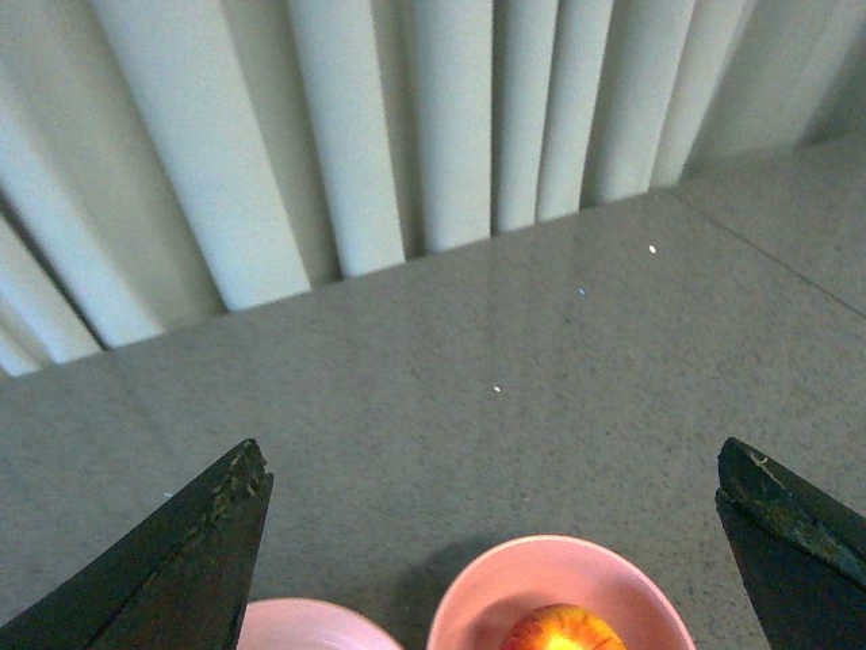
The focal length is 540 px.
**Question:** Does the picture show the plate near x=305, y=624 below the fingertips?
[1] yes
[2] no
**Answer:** 1

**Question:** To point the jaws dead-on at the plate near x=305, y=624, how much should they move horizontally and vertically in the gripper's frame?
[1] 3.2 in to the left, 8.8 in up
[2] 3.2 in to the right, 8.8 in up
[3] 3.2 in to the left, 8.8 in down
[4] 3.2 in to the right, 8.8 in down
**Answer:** 3

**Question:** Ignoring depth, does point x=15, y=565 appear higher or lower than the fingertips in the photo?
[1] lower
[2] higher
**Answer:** 1

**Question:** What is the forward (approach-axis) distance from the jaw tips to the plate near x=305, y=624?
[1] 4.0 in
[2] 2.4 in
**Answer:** 1

